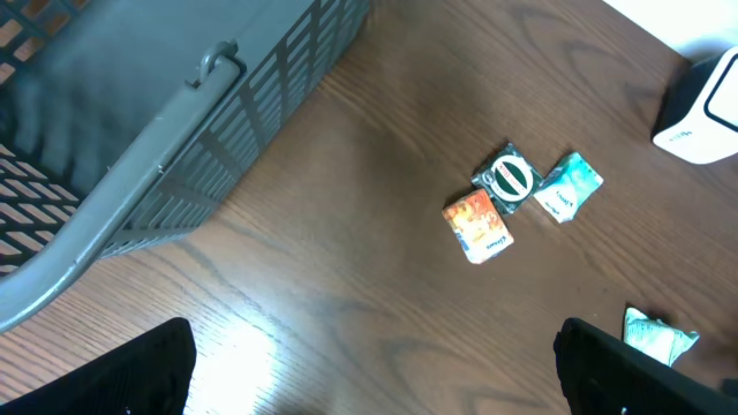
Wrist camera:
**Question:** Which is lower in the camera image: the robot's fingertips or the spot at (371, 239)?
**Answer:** the robot's fingertips

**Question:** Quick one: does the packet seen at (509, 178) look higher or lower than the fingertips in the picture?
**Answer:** higher

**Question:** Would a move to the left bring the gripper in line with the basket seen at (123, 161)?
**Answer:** yes

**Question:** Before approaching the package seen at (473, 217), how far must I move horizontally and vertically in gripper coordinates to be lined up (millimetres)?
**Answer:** right: 116 millimetres, down: 126 millimetres

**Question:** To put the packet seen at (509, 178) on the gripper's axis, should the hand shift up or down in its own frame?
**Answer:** down

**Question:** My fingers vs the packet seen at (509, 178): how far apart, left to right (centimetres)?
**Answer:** right: 16.4 centimetres

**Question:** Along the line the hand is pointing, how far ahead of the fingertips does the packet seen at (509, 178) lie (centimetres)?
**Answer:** roughly 34.9 centimetres

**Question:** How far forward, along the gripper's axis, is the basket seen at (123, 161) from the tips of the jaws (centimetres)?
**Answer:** roughly 9.2 centimetres

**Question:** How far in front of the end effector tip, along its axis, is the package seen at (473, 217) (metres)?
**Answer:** roughly 0.310 metres

